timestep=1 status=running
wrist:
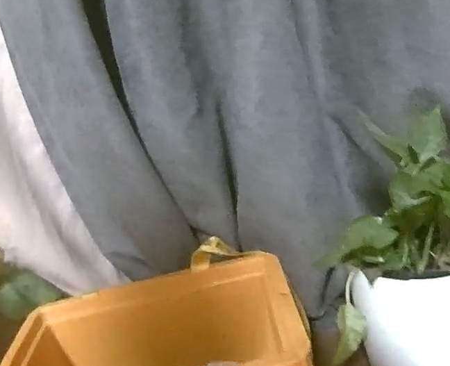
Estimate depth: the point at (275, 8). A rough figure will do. 0.38 m.
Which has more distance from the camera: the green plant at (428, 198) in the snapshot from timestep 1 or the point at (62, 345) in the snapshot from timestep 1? That's the point at (62, 345) in the snapshot from timestep 1.
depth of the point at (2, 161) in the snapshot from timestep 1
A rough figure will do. It's 0.47 m away.
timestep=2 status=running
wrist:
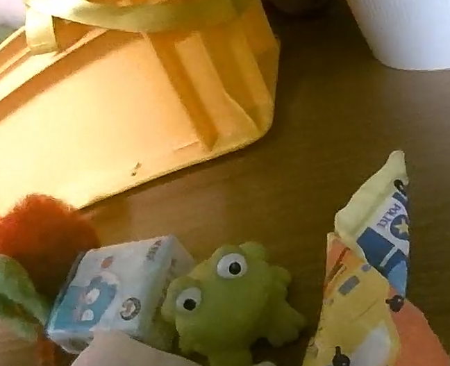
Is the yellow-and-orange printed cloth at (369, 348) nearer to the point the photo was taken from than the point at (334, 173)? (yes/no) Yes
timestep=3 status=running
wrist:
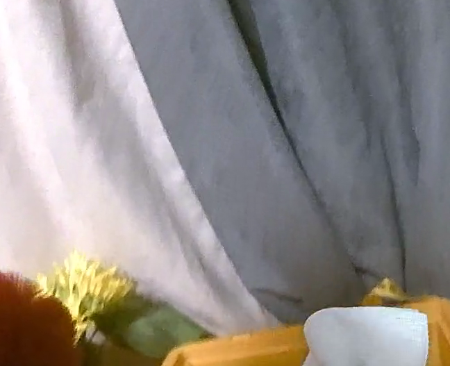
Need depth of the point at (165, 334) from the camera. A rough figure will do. 0.44 m from the camera.
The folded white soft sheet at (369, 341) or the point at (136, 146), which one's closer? The folded white soft sheet at (369, 341) is in front.
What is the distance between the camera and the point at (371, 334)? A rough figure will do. 0.13 m or so.
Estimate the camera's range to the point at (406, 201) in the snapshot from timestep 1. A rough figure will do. Looks like 0.32 m.
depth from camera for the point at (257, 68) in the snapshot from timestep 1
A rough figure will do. 0.39 m, roughly.
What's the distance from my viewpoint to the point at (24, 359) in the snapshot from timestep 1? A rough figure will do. Approximately 0.38 m.
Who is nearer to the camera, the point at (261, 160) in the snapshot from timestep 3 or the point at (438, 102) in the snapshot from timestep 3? The closer one is the point at (438, 102) in the snapshot from timestep 3.
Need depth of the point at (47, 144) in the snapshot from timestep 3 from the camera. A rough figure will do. Depth: 0.47 m.
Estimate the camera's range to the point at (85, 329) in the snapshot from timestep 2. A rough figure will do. Close to 0.18 m.
